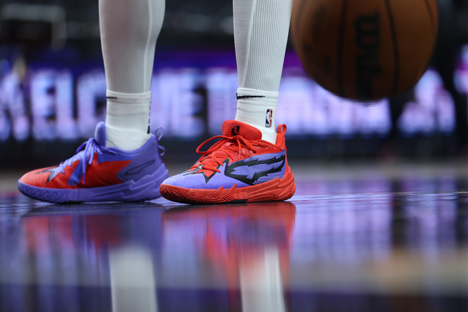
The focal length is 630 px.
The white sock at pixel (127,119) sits 1.38 m from the camera.
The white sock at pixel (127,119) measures 0.09 m across.
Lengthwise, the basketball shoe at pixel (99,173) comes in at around 0.32 m.
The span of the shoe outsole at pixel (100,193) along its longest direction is 0.31 m.
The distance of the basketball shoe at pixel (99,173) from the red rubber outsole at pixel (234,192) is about 0.31 m.
